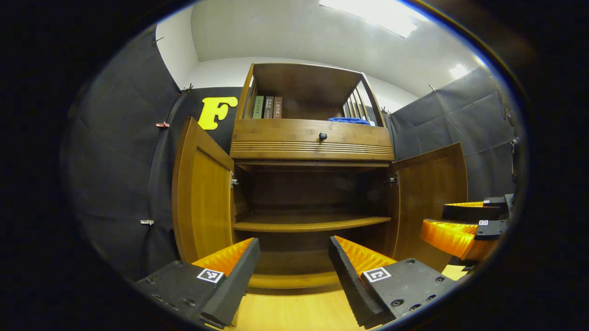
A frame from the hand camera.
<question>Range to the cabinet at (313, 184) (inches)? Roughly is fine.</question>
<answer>Close to 30in.</answer>
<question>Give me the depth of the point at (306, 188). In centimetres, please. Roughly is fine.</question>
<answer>Looks like 77cm.</answer>
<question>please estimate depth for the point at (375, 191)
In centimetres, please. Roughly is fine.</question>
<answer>It's about 58cm away.</answer>
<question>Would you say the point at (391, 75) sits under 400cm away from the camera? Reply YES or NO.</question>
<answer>YES.</answer>
